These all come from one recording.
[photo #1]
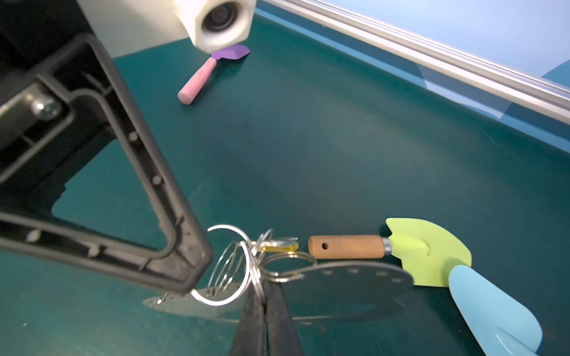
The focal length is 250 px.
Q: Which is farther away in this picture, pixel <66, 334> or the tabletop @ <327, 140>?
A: the tabletop @ <327, 140>
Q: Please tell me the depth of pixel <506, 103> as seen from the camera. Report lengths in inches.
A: 17.0 inches
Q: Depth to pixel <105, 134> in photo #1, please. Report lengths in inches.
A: 3.2 inches
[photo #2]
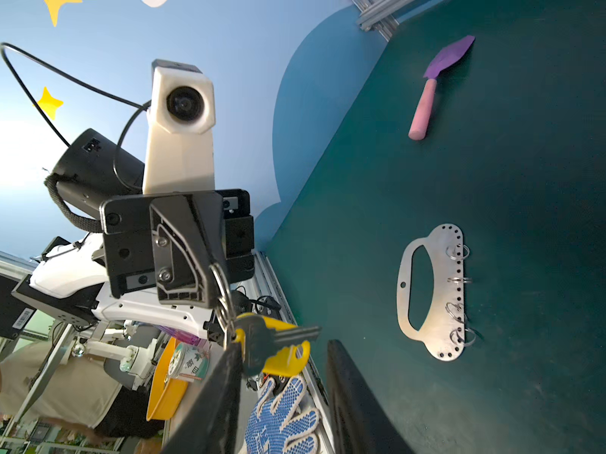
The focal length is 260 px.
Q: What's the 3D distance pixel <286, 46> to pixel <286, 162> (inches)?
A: 11.3 inches
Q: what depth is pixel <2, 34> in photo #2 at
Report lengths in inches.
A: 17.7 inches
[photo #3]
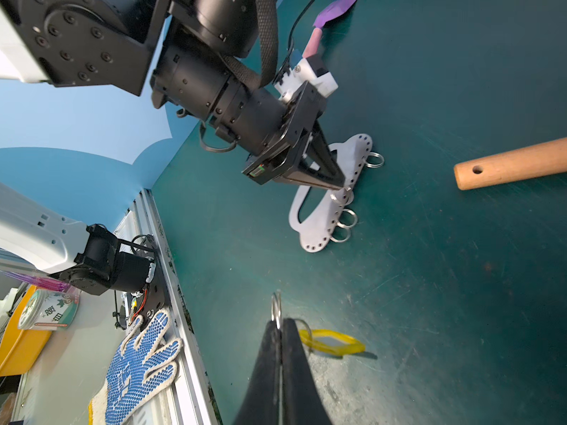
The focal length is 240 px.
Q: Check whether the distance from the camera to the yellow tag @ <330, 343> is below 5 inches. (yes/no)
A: no
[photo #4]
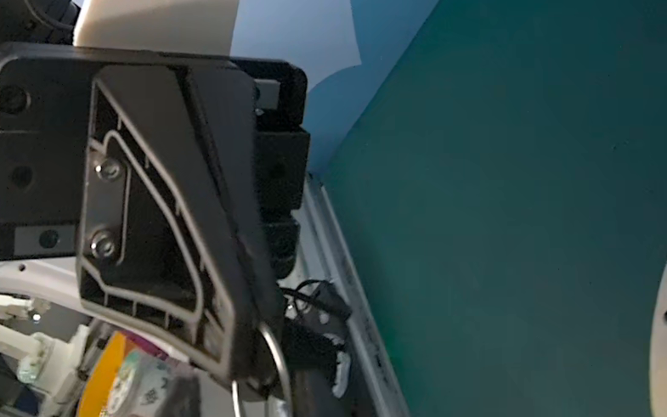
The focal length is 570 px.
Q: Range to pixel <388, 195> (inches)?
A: 24.6 inches
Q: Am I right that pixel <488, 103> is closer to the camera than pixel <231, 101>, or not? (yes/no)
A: no
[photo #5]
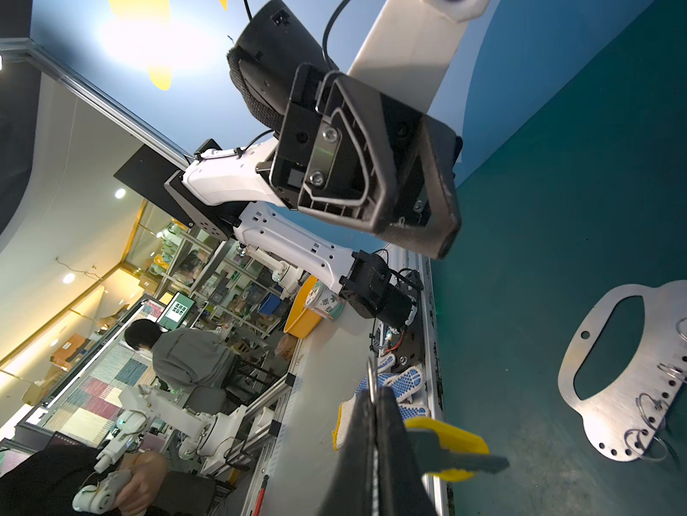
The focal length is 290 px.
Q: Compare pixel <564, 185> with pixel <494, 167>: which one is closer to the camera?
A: pixel <564, 185>
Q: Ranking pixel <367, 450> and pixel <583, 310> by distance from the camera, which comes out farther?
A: pixel <583, 310>
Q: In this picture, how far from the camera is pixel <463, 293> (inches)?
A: 17.6 inches
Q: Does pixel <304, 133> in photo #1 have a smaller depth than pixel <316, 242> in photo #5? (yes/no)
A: yes
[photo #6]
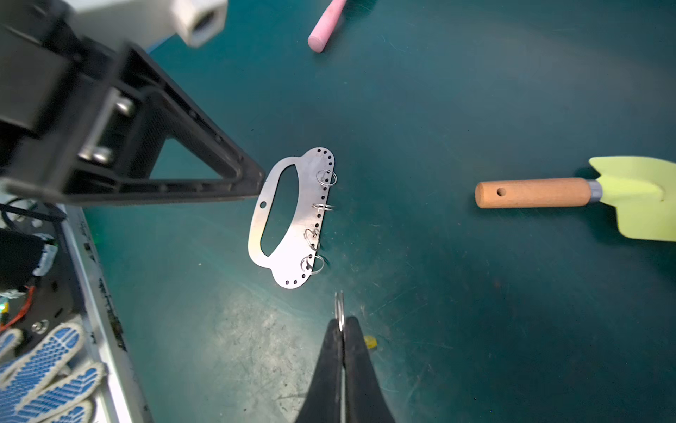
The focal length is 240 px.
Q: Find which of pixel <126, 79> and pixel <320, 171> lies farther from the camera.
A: pixel <320, 171>
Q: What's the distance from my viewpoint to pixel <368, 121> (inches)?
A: 11.5 inches
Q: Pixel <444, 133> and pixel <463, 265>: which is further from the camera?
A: pixel <444, 133>
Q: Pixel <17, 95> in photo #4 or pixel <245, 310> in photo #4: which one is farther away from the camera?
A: pixel <17, 95> in photo #4
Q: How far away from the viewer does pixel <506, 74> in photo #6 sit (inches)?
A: 11.0 inches
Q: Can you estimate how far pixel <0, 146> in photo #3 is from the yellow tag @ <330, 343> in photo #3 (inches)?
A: 29.7 inches
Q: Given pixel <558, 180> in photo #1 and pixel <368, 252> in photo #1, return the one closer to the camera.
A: pixel <368, 252> in photo #1
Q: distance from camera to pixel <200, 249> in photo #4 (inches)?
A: 4.6 inches
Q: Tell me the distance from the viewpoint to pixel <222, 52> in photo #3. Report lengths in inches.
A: 6.7 inches
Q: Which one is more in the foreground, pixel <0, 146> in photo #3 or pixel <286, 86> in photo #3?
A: pixel <286, 86> in photo #3
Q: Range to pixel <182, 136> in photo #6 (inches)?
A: 4.8 inches
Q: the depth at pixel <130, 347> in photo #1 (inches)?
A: 9.4 inches
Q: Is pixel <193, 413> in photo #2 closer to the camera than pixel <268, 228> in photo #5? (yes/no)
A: yes
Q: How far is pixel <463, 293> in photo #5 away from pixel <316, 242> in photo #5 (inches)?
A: 9.7 inches
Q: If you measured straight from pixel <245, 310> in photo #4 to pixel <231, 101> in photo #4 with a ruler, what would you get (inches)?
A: 2.1 inches
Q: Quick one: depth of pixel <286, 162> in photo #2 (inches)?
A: 29.4 inches
